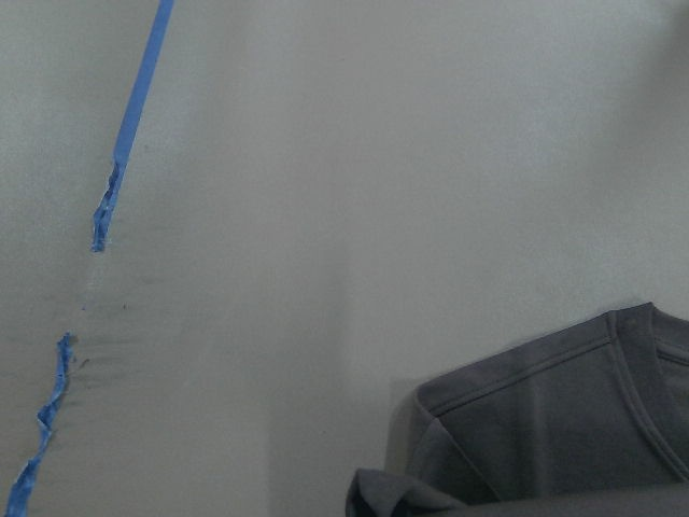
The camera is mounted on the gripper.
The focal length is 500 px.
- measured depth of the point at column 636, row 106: 30 centimetres.
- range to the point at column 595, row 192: 28 centimetres.
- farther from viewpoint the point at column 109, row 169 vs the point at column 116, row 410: The point at column 109, row 169.
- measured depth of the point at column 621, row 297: 26 centimetres.
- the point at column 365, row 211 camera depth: 28 centimetres.
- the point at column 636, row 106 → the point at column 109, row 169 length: 31 centimetres.
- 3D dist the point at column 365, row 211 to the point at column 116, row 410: 16 centimetres.
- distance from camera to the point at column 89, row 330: 26 centimetres.
